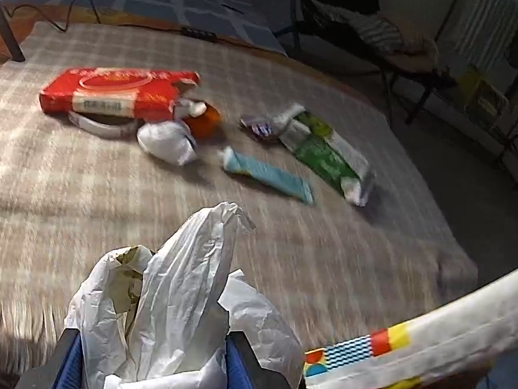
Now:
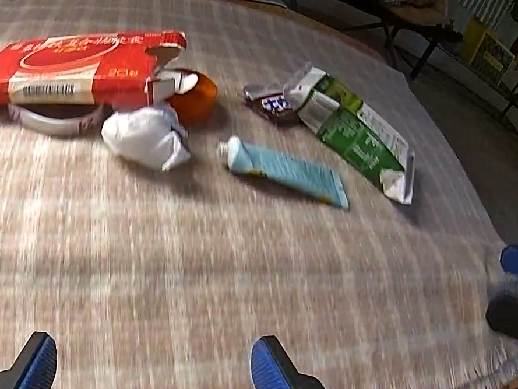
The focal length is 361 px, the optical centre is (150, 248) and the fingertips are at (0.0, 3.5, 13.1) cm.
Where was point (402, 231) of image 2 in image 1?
[358, 226]
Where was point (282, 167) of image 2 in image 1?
[263, 171]
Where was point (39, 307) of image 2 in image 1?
[91, 239]
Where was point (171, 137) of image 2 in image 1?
[186, 143]
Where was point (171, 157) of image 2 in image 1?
[185, 155]
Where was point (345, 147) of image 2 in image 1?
[314, 163]
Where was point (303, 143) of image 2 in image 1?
[281, 158]
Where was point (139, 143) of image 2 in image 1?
[164, 144]
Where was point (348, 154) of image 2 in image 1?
[316, 167]
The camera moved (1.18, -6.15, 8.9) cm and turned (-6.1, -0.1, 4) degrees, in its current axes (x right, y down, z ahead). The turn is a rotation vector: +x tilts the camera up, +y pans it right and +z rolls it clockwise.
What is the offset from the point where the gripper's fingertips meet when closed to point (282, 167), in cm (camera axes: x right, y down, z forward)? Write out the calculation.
Same point in image 1: (263, 171)
Lens distortion: small
Corrected for the turn = (263, 171) rotated by (6.1, 0.1, -4) degrees = (260, 122)
Shift in y = 122 - 167 = -45 px
Pixels from centre = 122 - 248 = -126 px
Depth = (focal length * move down - pixels from centre * move ahead) / shift = (361 * (-6.15) - (-126) * 8.9) / (-45) = (-2220.15 - (-1121.4)) / (-45) = -1098.75 / (-45) = 24.4 cm
Right of the camera ≈ 9.5 cm
Down from the camera ≈ -5.9 cm
Offset = (right, down, depth) - fingertips = (9.5, -5.9, 24.4) - (0.0, 3.5, 13.1) = (9.5, -9.4, 11.3) cm
Between the fingers? no
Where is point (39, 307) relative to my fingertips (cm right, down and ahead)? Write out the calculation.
Same point in image 1: (91, 239)
Lens distortion: small
Corrected for the turn = (91, 239) rotated by (6.1, 0.1, -4) degrees = (89, 205)
Shift in y = 205 - 307 = -102 px
Pixels from centre = 205 - 248 = -43 px
Depth = (focal length * move down - pixels from centre * move ahead) / shift = (361 * (-6.15) - (-43) * 8.9) / (-102) = (-2220.15 - (-382.7)) / (-102) = -1837.45 / (-102) = 18.0 cm
Right of the camera ≈ -5.8 cm
Down from the camera ≈ 3.0 cm
Offset = (right, down, depth) - fingertips = (-5.8, 3.0, 18.0) - (0.0, 3.5, 13.1) = (-5.8, -0.5, 4.9) cm
Between the fingers? no
